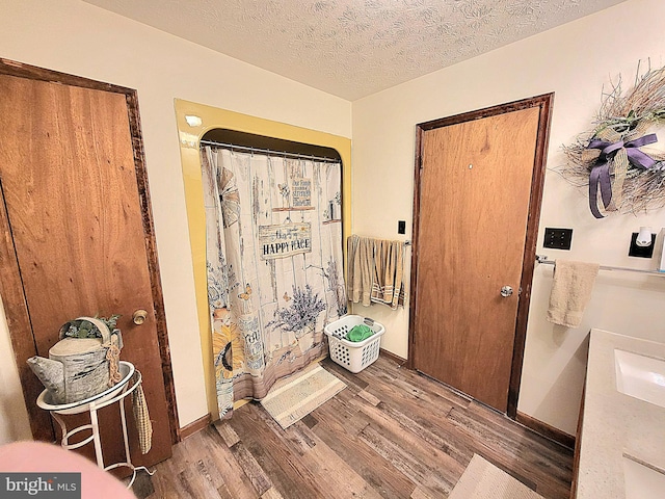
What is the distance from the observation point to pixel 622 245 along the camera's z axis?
1325 millimetres

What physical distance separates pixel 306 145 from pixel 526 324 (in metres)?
1.98

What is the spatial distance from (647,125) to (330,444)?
89.7 inches

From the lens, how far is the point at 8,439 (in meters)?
1.12

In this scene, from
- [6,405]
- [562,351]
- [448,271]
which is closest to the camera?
[6,405]

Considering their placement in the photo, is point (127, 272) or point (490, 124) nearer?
point (127, 272)

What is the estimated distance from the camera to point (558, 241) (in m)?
1.51

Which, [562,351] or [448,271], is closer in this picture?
[562,351]

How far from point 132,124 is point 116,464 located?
1.71 metres

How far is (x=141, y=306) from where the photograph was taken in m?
1.42

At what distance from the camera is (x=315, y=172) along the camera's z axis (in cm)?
220

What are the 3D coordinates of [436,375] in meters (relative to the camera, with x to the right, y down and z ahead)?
(0.85, 1.03, 2.20)

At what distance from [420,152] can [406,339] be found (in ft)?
5.07

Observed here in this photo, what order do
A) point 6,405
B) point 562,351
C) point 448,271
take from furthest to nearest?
point 448,271
point 562,351
point 6,405

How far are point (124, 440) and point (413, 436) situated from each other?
1632 millimetres

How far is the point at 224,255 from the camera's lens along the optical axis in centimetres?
175

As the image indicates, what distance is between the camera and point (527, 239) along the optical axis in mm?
1622

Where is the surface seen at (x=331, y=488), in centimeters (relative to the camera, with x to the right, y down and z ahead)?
(0, 124, 141)

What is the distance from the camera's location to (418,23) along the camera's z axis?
53.3 inches

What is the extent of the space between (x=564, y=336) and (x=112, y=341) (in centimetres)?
229

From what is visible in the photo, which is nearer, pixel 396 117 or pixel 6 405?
pixel 6 405

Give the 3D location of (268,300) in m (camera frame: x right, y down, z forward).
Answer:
(-0.47, 0.38, 2.01)

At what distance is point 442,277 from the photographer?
204 centimetres
